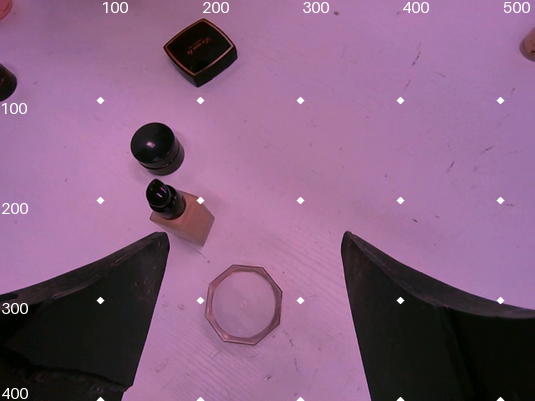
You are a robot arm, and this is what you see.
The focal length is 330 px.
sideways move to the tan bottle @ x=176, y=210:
6cm to the left
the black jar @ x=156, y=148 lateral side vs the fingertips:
left
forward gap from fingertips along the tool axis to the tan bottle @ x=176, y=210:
7cm
